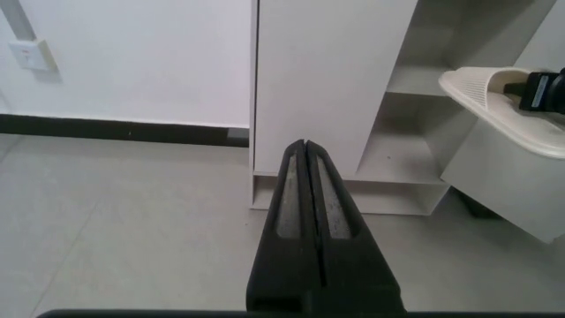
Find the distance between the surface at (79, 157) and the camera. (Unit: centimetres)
Approx. 83 cm.
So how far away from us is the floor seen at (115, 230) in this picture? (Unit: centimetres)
Approx. 69 cm.
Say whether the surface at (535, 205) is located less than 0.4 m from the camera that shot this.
No.
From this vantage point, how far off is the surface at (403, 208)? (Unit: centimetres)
Approx. 81 cm.
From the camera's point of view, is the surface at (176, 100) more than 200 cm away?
No.
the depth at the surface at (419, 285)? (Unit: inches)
Approx. 26 in.
